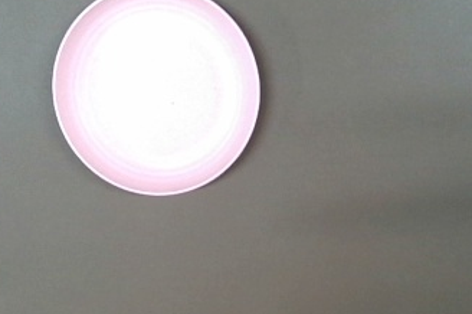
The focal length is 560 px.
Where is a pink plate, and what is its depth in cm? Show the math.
Location: (156, 82)
Edges: (81, 13), (230, 163)
Size in pixels = sqrt((230 - 81)^2 + (163 - 13)^2) = 211 px
Real size ≈ 19.9 cm
Depth = focal length * real size / size in pixels = 560 * 19.9 / 211 = 52.8 cm
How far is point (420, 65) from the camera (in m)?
0.543
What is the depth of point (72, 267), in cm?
59.6
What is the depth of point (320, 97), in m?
0.551
